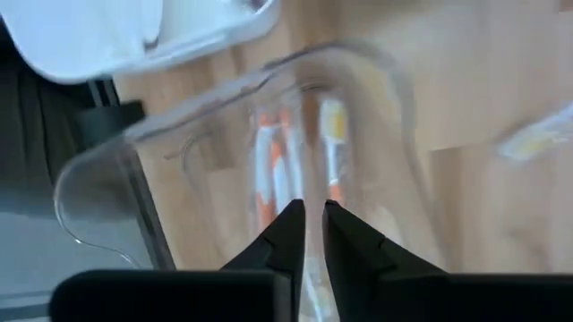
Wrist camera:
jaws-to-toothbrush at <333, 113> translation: right: 2 cm, up: 1 cm and forward: 12 cm
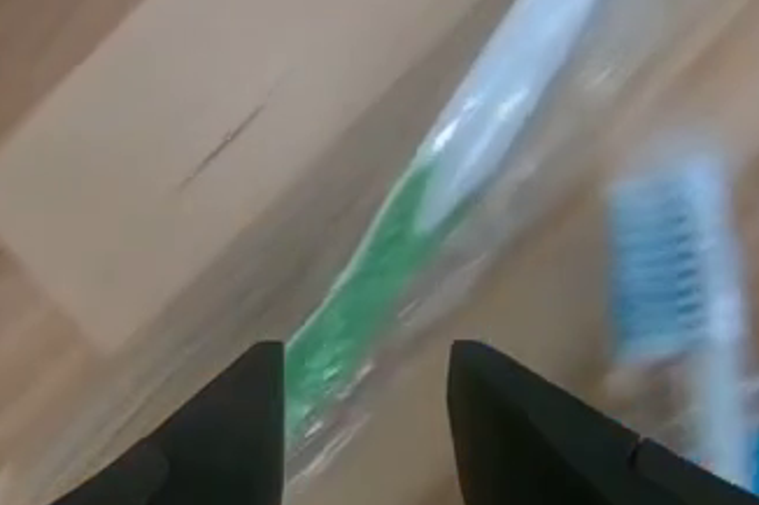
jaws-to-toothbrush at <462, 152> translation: right: 2 cm, up: 2 cm and forward: 3 cm
